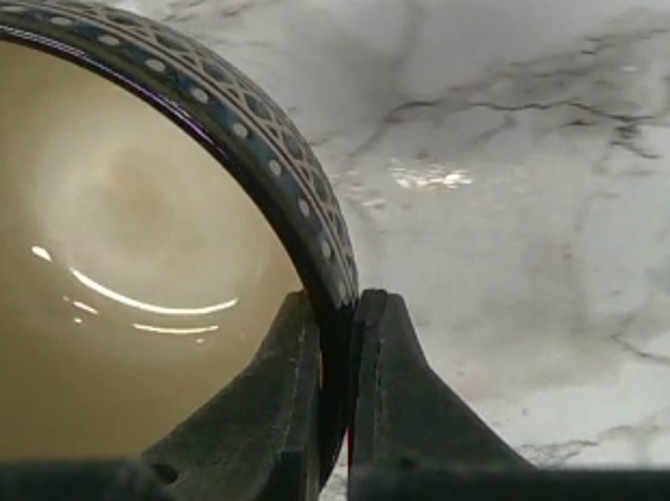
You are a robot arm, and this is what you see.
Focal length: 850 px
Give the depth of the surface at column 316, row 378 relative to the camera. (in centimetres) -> 10.7
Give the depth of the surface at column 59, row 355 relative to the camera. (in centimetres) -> 18.7
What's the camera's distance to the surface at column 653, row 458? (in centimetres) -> 27.5
